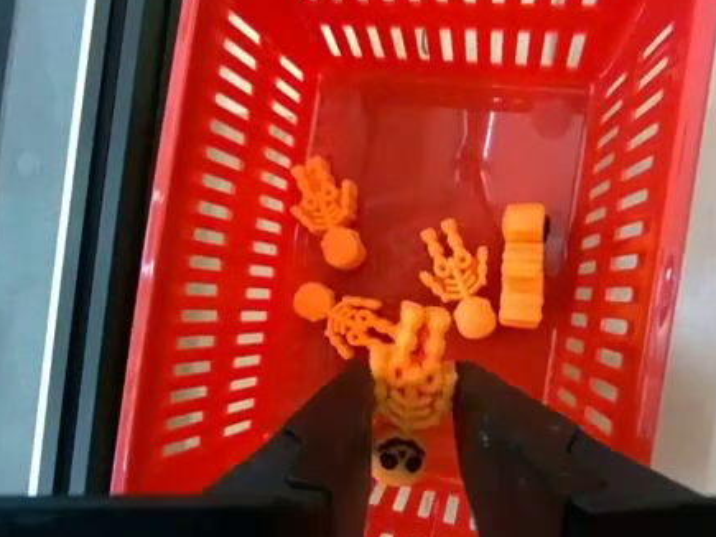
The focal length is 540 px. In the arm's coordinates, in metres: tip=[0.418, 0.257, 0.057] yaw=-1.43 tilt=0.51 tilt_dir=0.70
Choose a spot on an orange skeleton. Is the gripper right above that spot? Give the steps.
Orange skeleton: pixel (409, 386)
Where the gripper would land: (414, 384)
Error right in the picture ≈ 0.001 m
Error up in the picture ≈ 0.001 m
Picture right, in the arm's axes = (cos(yaw), sin(yaw)) = (cos(-1.43), sin(-1.43)) = (0.140, -0.990)
Picture up, in the arm's axes = (-sin(yaw), cos(yaw)) = (0.990, 0.140)
Move = error right * picture right + error up * picture up = 0.001 * (0.140, -0.990) + 0.001 * (0.990, 0.140) = (0.001, -0.001) m
Target = tip + move = (0.418, 0.257) + (0.001, -0.001) = (0.419, 0.256) m
Length of the move = sqrt(0.001^2 + (-0.001)^2) = 0.001 m
Lined up (within 0.02 m)? 0.001 < 0.02, so yes
